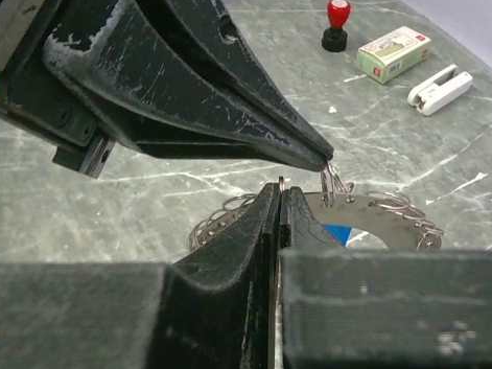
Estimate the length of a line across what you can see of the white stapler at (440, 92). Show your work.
Real size ≈ 4.4 cm
Opposite edges: (431, 76), (447, 102)
Size in the image = √((447 - 431)² + (102 - 76)²) = 31 px
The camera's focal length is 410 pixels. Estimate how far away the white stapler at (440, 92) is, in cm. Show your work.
Depth = focal length · real size / size in the image = 410 · 4.4 / 31 = 58.2 cm
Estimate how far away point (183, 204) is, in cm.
45.5
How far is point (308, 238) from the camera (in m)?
0.092
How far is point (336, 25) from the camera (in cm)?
63.1
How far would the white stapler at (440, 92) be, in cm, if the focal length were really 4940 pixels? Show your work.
Depth = focal length · real size / size in the image = 4940 · 4.4 / 31 = 701.2 cm
